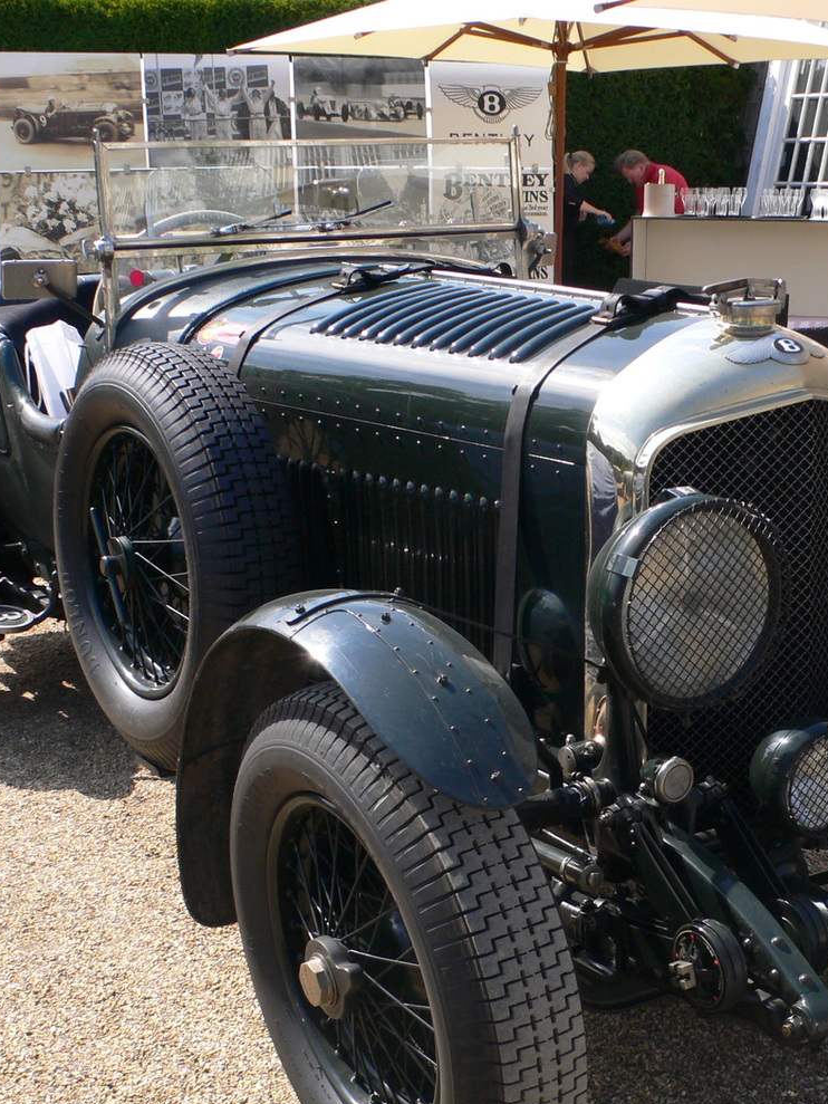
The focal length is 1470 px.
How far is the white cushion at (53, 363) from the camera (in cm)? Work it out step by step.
Opposite edges: (64, 321), (49, 415)
True size ≈ 25.7 cm
Apparent size = sqrt((64 - 49)^2 + (415 - 321)^2) = 95 px
Depth = focal length * true size / apparent size = 1470 * 25.7 / 95 = 397.7 cm
